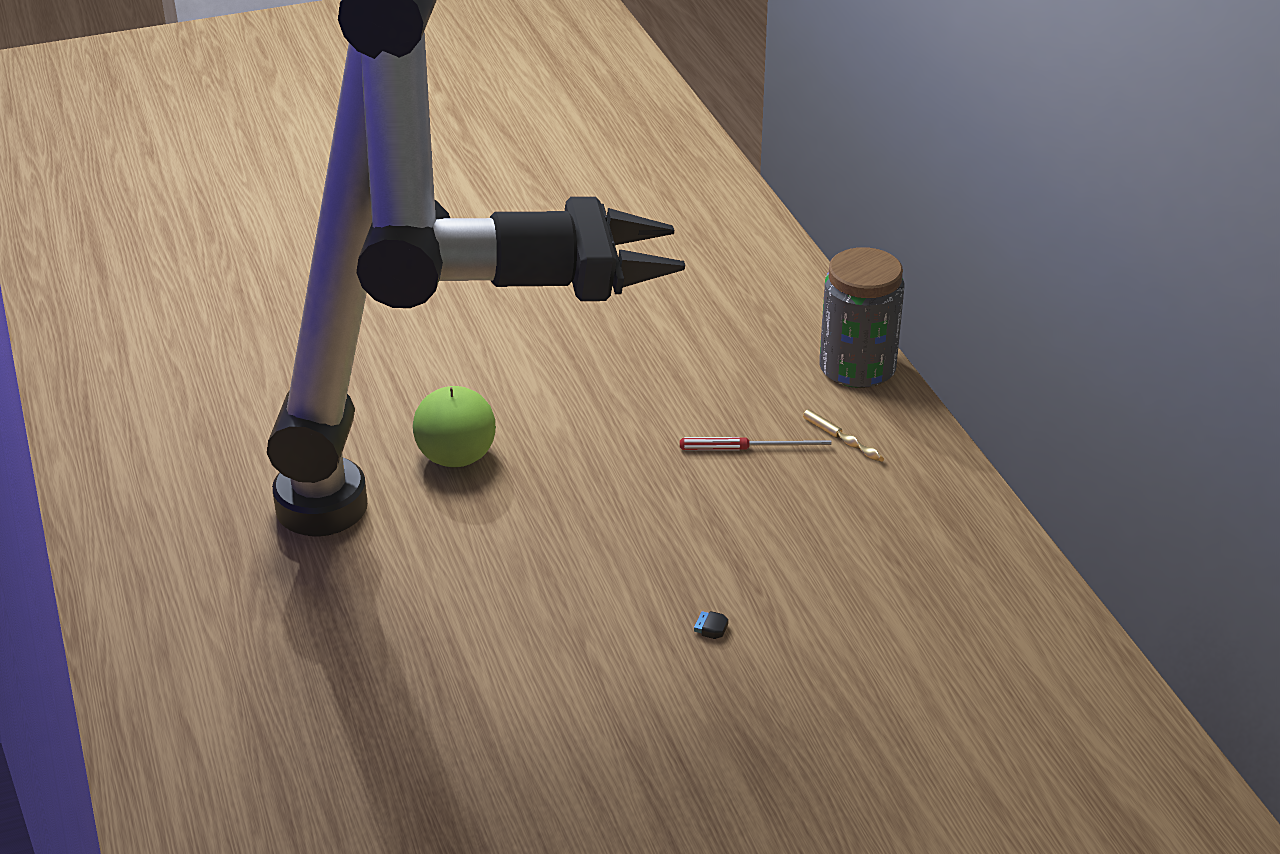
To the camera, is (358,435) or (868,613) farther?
(358,435)

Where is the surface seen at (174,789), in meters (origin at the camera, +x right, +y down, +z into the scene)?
(-0.375, 0.292, 1.545)

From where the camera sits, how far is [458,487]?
184.3 cm

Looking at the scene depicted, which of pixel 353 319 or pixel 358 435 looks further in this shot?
pixel 358 435

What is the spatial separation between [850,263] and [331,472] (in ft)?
1.84

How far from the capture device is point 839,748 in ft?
5.18

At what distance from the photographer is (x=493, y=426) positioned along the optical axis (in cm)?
184.8

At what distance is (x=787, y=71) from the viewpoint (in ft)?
9.60

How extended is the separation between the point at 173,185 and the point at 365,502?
0.67 metres

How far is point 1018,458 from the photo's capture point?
2465 millimetres

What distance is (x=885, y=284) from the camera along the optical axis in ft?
6.20

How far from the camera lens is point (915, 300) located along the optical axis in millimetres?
2662

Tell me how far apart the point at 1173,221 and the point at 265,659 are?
3.400ft

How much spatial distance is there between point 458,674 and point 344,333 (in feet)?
1.02

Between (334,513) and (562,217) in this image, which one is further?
(334,513)

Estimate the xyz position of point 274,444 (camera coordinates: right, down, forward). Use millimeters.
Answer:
(-329, 16, 1728)

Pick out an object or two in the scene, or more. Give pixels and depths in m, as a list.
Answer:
- screwdriver [734, 443]: 1.879 m

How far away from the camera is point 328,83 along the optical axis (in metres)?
2.48
